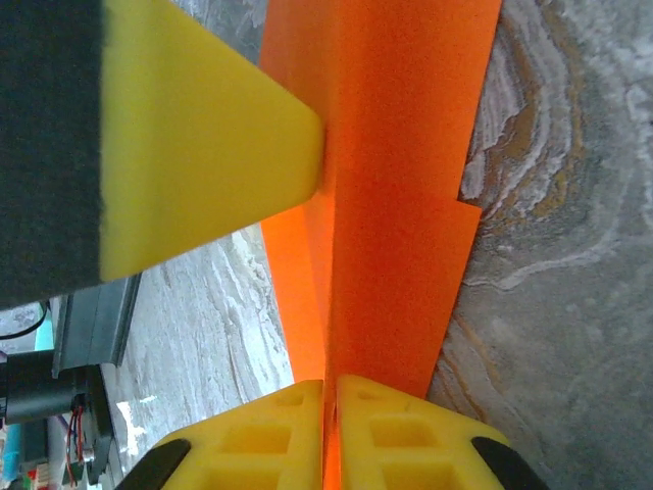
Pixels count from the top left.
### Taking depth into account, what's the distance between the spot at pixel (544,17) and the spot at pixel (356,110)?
3.7 cm or so.

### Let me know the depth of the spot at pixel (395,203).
Its depth is about 8.4 cm.

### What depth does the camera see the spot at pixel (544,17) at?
I'd say 6.9 cm.

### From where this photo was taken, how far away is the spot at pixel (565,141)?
Its depth is about 6.6 cm.

